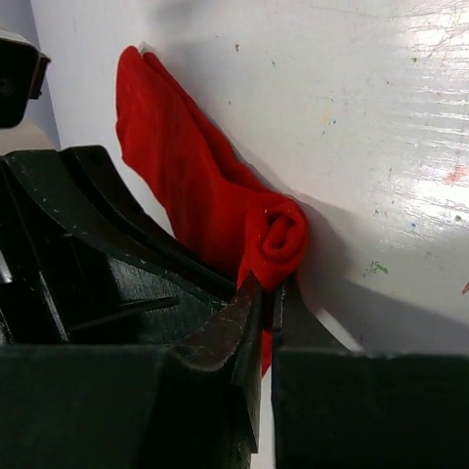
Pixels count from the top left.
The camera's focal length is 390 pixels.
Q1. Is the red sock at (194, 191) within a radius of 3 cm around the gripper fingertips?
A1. no

